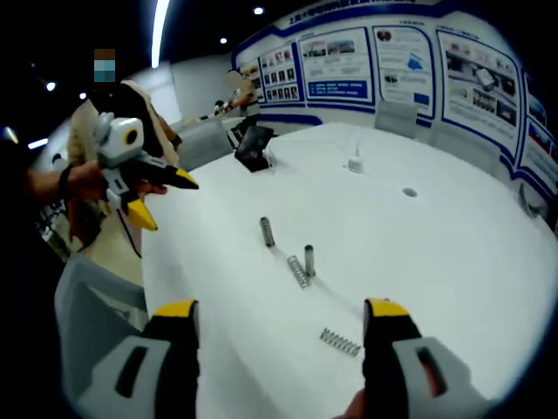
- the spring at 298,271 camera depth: 260 mm.
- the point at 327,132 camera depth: 850 mm.
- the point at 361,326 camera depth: 181 mm.
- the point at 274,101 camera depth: 3027 mm.
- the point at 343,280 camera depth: 238 mm.
